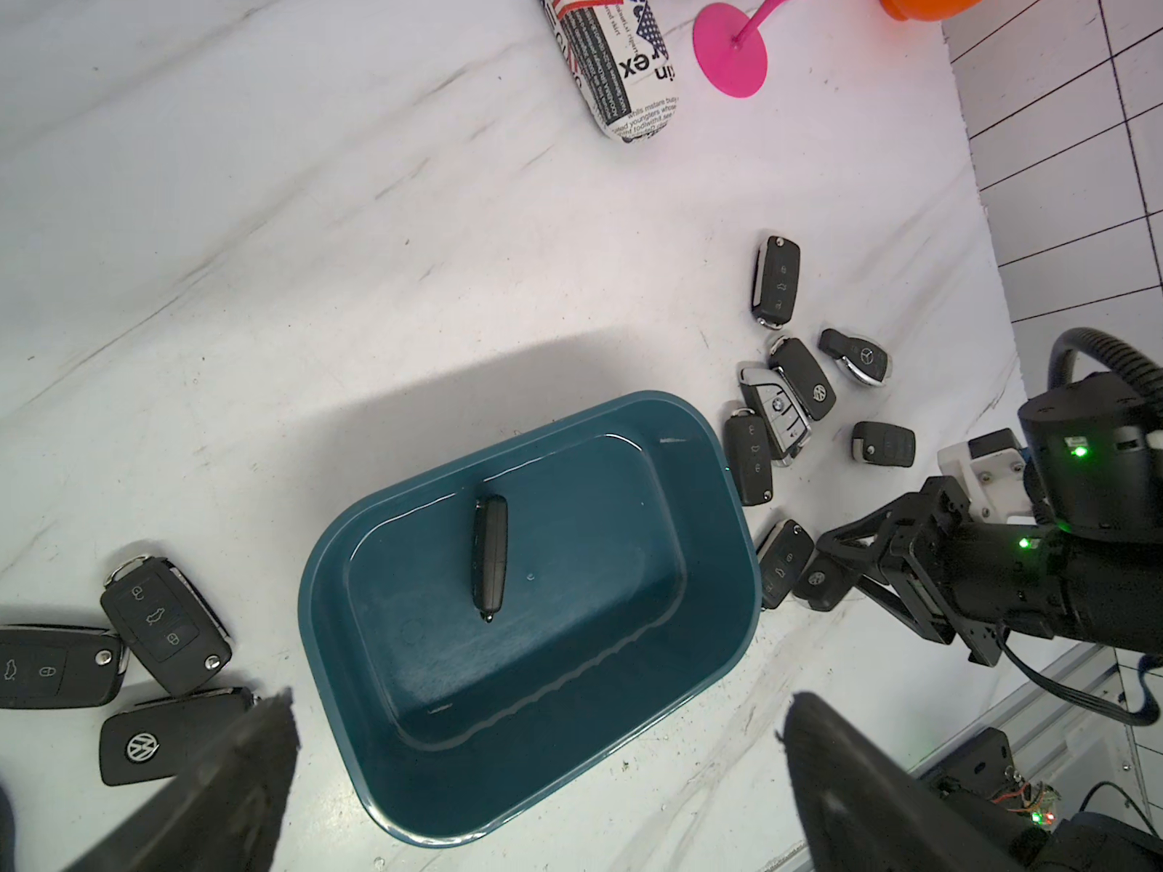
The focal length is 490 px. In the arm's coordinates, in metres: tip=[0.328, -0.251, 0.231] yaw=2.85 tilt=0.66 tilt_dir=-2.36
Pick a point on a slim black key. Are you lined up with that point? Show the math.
Slim black key: at (18, 664)
Going straight down, the gripper lands at: (399, 563)
Gap right in the picture ~ -0.172 m
Gap up in the picture ~ -0.034 m
Picture right, in the arm's axes = (cos(yaw), sin(yaw)) = (cos(2.85), sin(2.85)) = (-0.958, 0.287)
Picture up, in the arm's axes = (-sin(yaw), cos(yaw)) = (-0.287, -0.958)
Move = gap right * picture right + gap up * picture up = -0.172 * (-0.958, 0.287) + (-0.034) * (-0.287, -0.958) = (0.175, -0.017) m
New position = tip + move = (0.328, -0.251) + (0.175, -0.017) = (0.503, -0.268) m
Length of the move = sqrt(0.175**2 + (-0.017)**2) = 0.176 m
Lined up (within 0.02 m)? 0.176 >= 0.02, so no
